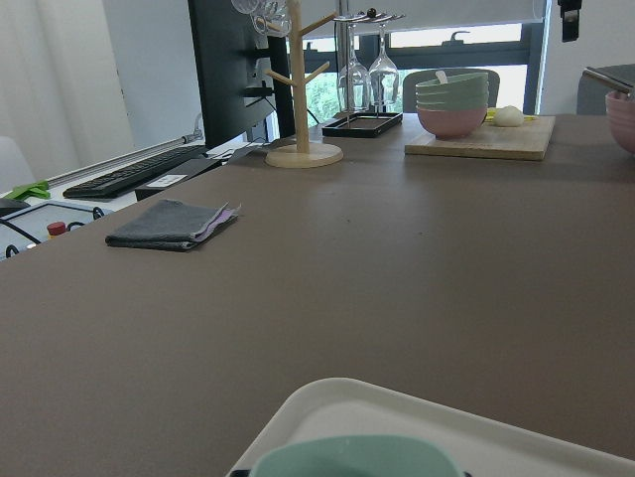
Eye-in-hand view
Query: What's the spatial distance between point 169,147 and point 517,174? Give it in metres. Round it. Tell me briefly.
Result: About 1.17 meters, straight-line.
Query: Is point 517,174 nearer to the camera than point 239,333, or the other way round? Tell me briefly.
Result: Looks like point 239,333.
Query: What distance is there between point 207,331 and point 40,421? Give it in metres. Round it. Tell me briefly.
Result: About 0.13 meters.
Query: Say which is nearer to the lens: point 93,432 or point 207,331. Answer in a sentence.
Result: Point 93,432 is closer to the camera.
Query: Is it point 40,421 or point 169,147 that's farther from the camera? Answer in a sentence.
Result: Point 169,147 lies farther out.
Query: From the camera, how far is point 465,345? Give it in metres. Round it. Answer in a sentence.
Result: I'd estimate 0.34 meters.
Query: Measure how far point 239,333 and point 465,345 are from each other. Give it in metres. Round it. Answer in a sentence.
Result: My estimate is 0.18 meters.
